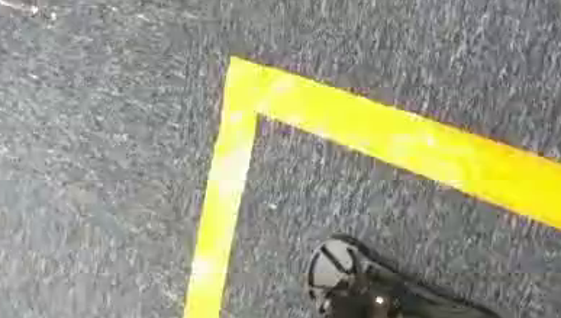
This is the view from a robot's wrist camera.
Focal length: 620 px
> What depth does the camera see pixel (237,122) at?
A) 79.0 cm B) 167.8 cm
A) 79.0 cm
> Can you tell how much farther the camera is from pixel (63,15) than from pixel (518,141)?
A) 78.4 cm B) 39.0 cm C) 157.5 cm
B) 39.0 cm
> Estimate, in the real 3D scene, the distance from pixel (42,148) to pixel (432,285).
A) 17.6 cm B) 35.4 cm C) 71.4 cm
C) 71.4 cm
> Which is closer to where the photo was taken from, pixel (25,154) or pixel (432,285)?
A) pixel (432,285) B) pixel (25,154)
A) pixel (432,285)
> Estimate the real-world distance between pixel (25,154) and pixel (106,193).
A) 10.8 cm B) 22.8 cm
B) 22.8 cm
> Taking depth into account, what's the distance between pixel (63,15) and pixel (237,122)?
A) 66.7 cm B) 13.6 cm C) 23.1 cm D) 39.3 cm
D) 39.3 cm
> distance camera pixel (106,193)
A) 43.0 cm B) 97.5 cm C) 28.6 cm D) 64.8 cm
B) 97.5 cm
